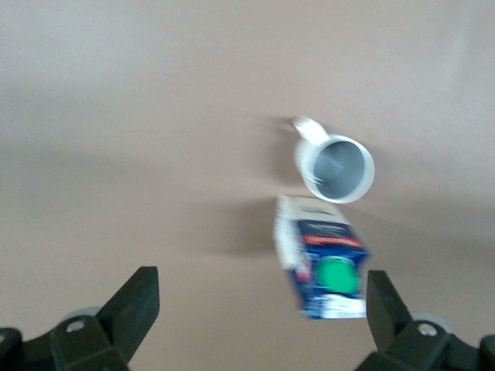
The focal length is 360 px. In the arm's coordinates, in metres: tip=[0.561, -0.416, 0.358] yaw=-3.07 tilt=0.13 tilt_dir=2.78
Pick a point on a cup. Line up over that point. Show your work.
Cup: at (336, 168)
Spot straight below the gripper: (249, 164)
Error right in the picture ≈ 0.127 m
Error up in the picture ≈ -0.011 m
Picture right, in the arm's axes = (cos(yaw), sin(yaw)) = (cos(-3.07), sin(-3.07)) = (-0.997, -0.072)
Picture up, in the arm's axes = (-sin(yaw), cos(yaw)) = (0.072, -0.997)
Move = error right × picture right + error up × picture up = 0.127 × (-0.997, -0.072) + (-0.011) × (0.072, -0.997) = (-0.127, 0.002) m
Target = tip + move = (0.561, -0.416) + (-0.127, 0.002) = (0.434, -0.414) m
Length of the move = √((-0.127)² + 0.002²) = 0.127 m
Lined up before the move (within 0.02 m)? 0.127 ≥ 0.02, so no
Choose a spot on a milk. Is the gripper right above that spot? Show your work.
Milk: at (324, 266)
Spot straight below the gripper: (249, 164)
Error right in the picture ≈ 0.064 m
Error up in the picture ≈ -0.069 m
Picture right, in the arm's axes = (cos(yaw), sin(yaw)) = (cos(-3.07), sin(-3.07)) = (-0.997, -0.072)
Picture up, in the arm's axes = (-sin(yaw), cos(yaw)) = (0.072, -0.997)
Move = error right × picture right + error up × picture up = 0.064 × (-0.997, -0.072) + (-0.069) × (0.072, -0.997) = (-0.069, 0.064) m
Target = tip + move = (0.561, -0.416) + (-0.069, 0.064) = (0.492, -0.352) m
Length of the move = √((-0.069)² + 0.064²) = 0.094 m
Lined up (within 0.02 m)? 0.094 ≥ 0.02, so no
